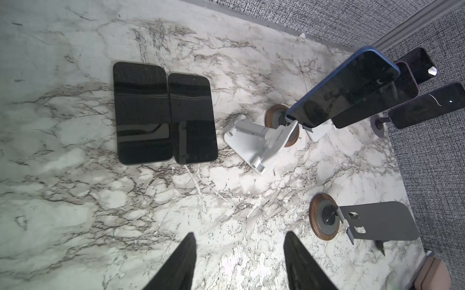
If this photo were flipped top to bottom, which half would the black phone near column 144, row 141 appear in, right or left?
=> left
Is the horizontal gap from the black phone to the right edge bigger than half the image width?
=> yes
